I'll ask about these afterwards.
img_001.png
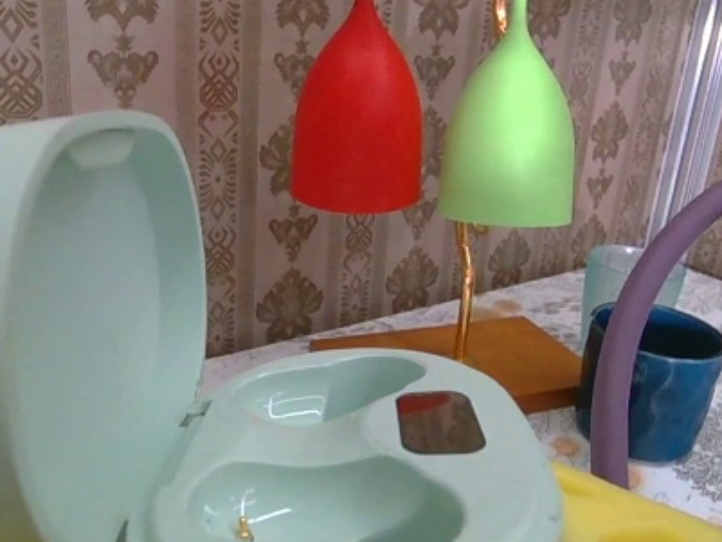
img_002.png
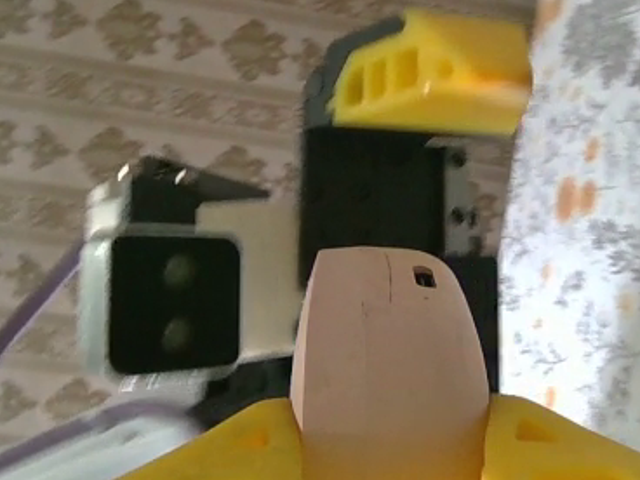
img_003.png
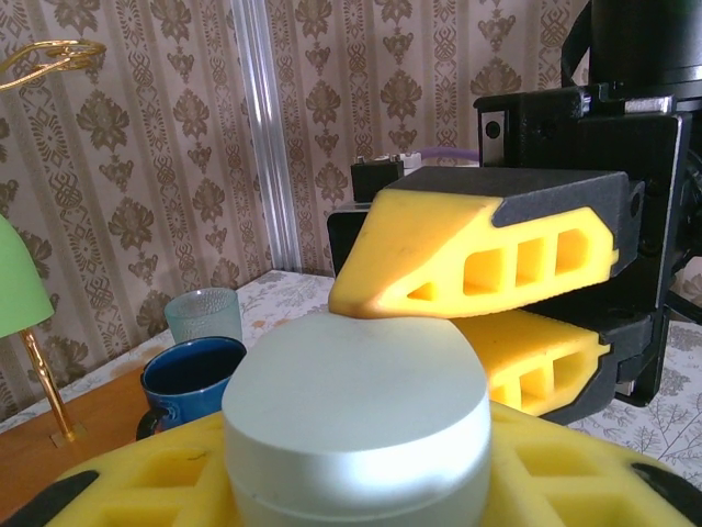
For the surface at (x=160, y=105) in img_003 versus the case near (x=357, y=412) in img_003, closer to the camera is the case near (x=357, y=412) in img_003.
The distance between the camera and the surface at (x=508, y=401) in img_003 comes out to 0.101 m.
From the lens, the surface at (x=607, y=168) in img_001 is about 0.840 m away.
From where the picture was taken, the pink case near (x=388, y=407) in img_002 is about 0.087 m away.
